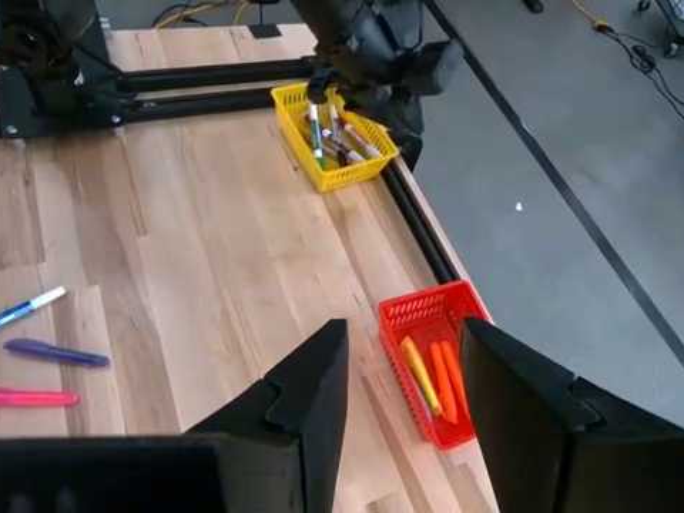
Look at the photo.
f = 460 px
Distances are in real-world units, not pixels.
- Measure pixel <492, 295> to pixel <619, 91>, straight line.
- 167 cm
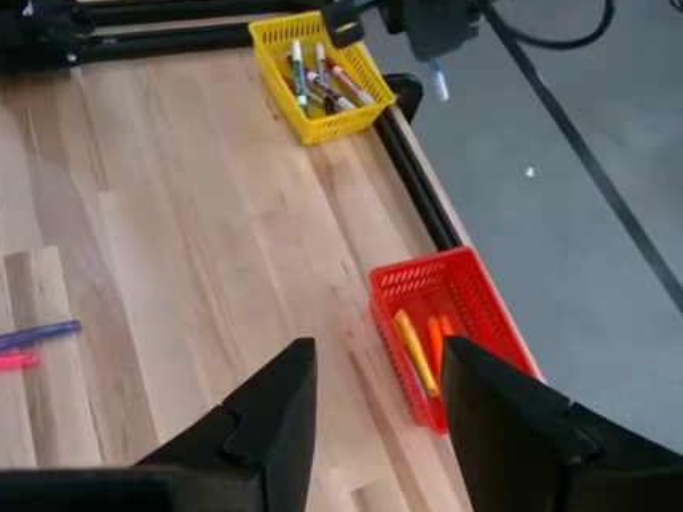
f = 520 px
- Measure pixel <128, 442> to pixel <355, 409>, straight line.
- 19 cm
